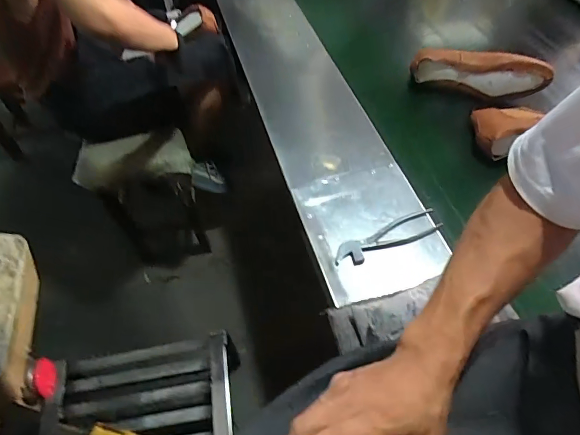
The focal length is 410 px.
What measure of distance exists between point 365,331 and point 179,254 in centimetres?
107.8

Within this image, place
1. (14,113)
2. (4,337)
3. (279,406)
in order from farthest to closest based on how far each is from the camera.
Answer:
(14,113) → (4,337) → (279,406)

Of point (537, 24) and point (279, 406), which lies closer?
point (279, 406)

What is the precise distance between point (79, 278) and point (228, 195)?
1.930 ft

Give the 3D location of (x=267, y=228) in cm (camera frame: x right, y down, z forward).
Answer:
(-8.9, 4.4, 162.5)

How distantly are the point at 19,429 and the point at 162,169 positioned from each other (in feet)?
2.421

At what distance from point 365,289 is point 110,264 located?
1.075 m

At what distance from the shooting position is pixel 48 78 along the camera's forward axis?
1.086m

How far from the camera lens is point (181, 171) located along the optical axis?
44.70 inches

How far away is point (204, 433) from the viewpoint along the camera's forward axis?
37.80 inches

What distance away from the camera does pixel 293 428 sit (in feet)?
1.070

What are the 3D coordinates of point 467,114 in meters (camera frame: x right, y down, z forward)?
(0.395, -0.229, 0.900)

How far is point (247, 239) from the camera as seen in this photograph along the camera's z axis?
1586 mm

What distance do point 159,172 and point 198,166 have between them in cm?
23.8

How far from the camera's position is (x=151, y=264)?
4.846 ft

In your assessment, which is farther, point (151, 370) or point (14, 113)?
point (14, 113)

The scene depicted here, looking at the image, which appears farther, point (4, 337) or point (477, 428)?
point (4, 337)

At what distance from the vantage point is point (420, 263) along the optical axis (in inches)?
28.26

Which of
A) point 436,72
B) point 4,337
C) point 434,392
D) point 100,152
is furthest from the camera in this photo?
point 100,152

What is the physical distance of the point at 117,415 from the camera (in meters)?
0.985

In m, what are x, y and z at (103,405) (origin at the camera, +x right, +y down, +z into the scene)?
(-0.460, 0.465, 1.002)

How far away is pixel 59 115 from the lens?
1216mm

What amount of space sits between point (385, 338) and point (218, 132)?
3.191ft
